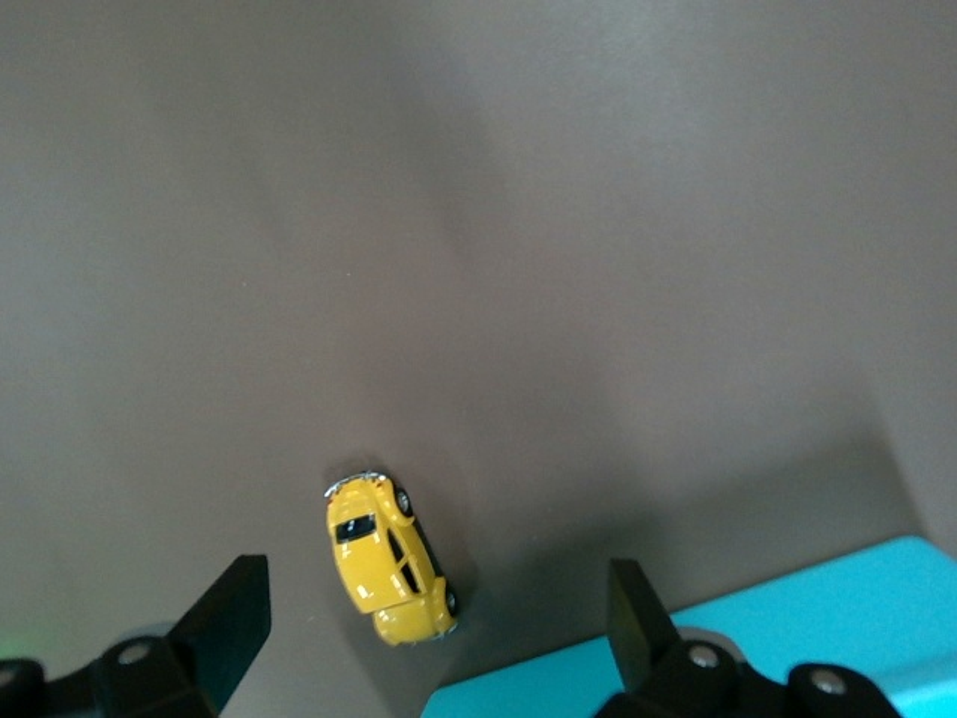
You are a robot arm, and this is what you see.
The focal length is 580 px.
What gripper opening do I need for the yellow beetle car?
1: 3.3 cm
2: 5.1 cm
2
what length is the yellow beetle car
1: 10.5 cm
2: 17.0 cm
1
